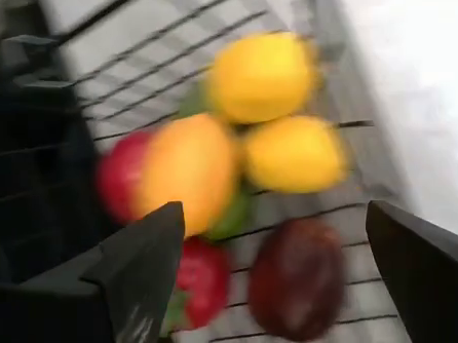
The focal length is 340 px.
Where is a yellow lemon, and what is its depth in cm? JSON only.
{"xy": [263, 71], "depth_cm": 17.9}
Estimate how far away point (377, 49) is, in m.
0.226
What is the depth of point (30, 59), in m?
0.316
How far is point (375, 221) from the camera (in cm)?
10.1
